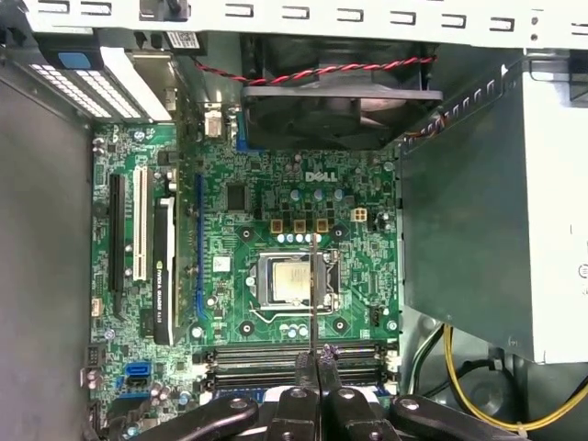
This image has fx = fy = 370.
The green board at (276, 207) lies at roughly 29.7 cm from the camera.
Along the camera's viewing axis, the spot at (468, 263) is 21.5 cm out.
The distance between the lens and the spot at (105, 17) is 13.7 cm.
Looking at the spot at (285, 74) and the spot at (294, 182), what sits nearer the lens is the spot at (285, 74).
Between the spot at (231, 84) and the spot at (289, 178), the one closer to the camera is the spot at (231, 84).
